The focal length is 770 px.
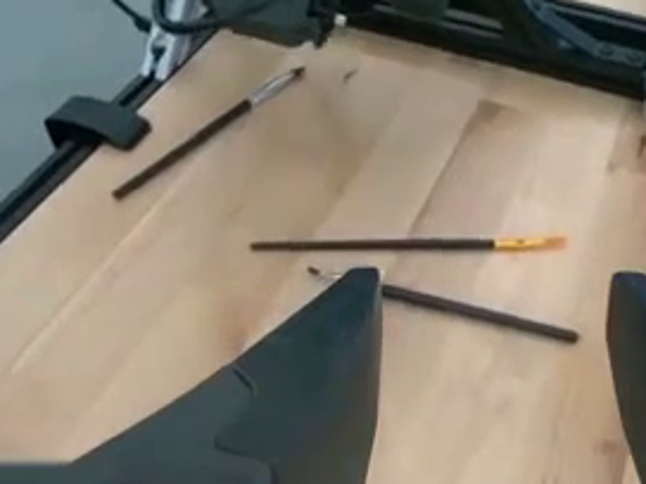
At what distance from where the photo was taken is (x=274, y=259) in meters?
0.415

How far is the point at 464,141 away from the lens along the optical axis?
18.43 inches

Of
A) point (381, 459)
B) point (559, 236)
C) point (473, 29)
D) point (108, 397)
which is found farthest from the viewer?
point (473, 29)

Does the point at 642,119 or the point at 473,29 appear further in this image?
the point at 473,29

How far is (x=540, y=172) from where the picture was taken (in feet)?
1.467

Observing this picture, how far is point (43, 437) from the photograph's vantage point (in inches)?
14.03

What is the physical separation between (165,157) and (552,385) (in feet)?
0.843

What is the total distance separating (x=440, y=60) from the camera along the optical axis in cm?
52.5

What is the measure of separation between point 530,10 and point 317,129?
16.1 centimetres

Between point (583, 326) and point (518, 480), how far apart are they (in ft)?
0.296

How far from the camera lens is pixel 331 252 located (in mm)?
416

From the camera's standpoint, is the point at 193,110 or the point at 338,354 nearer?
the point at 338,354

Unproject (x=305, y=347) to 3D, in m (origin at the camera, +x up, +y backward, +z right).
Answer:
(-0.011, -0.082, -0.002)

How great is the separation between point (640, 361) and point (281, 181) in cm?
37.3

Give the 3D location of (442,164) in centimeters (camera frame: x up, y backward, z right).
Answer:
(4.6, -45.6, 7.3)

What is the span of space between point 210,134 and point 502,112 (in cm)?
18.5

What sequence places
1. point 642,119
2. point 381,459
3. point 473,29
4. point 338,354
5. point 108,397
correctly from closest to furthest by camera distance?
point 338,354 → point 381,459 → point 108,397 → point 642,119 → point 473,29

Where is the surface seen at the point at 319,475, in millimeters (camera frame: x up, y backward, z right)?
(-22, -74, 0)

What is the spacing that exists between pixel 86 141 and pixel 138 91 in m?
0.054

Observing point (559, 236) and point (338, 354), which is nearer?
point (338, 354)

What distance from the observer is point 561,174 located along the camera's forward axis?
1.459 feet

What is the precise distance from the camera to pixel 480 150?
46.2 cm

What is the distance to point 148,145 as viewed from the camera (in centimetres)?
48.0
